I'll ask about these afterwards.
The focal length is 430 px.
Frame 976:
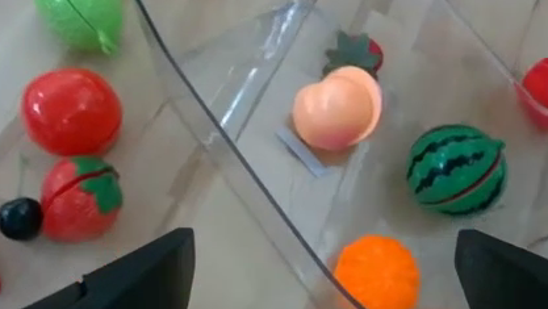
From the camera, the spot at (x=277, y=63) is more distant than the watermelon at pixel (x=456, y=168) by 74 mm.
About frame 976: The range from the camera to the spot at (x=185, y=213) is 272 mm.
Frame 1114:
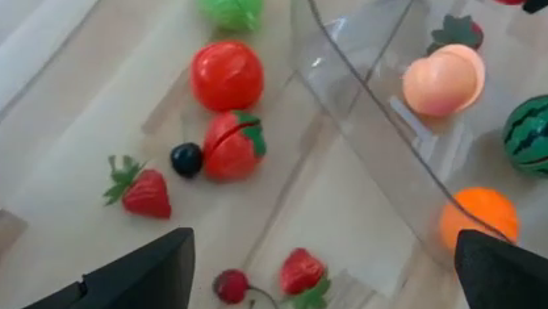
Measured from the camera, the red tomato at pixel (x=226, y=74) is 301 mm away.
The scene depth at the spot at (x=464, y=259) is 101 mm.
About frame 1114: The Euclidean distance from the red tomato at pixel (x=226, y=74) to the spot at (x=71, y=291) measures 244 mm.
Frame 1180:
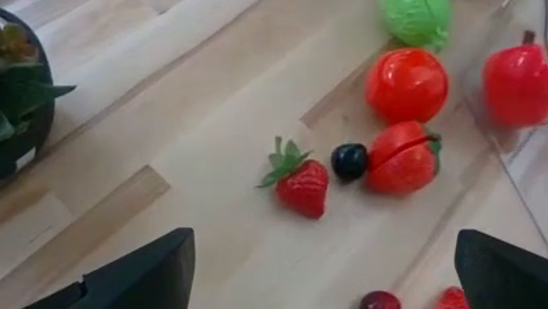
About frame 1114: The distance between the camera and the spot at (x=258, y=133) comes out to 293 mm.
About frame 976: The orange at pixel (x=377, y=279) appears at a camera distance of 236 mm.
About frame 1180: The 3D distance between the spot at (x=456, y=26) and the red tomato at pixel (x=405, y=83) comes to 122 mm.
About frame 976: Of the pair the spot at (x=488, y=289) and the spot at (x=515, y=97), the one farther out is the spot at (x=515, y=97).
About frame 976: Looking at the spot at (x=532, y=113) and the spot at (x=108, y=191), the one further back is the spot at (x=532, y=113).
